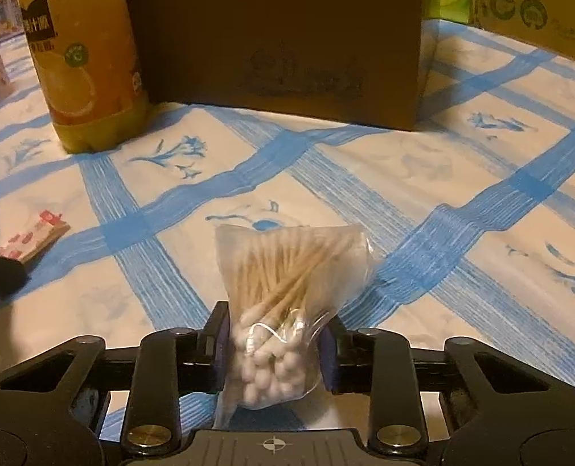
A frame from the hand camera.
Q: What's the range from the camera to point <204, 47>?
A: 0.302 m
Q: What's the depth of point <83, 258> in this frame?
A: 0.214 m
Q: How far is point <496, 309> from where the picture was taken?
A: 0.170 m
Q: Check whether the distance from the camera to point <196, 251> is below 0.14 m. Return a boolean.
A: False
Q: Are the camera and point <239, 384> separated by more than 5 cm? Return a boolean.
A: True
